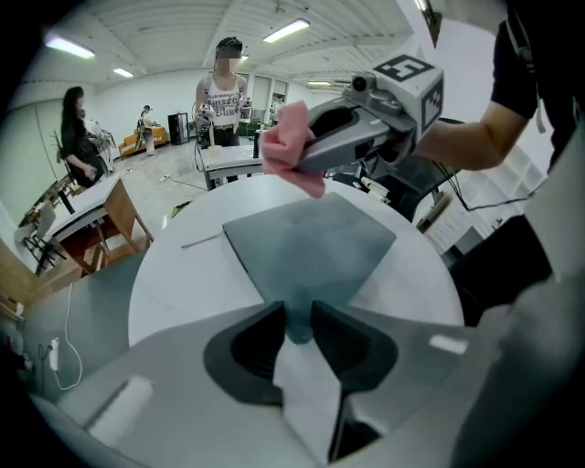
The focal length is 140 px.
Q1. Tell me the distance from the camera to the point at (233, 148). Use cm.
A1. 103.1

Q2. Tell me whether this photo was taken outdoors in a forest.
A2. No, it was taken indoors.

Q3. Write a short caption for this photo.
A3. A wrist-camera view of a round white table with a grey sheet on it, as another gripper holds a pink cloth in a large bright room.

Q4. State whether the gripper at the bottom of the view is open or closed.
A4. The gripper looks closed or nearly closed, with its dark fingertips close together on the grey sheet.

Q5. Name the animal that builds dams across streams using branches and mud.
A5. The beaver

Q6. Tell me the distance from the viewpoint to the point at (378, 301). Use cm.
A6. 13.9

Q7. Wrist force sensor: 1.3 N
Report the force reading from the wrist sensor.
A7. 1.3 N

Q8. what is distance of the point at (202, 303) to the camera
Use cm.
A8. 10.2

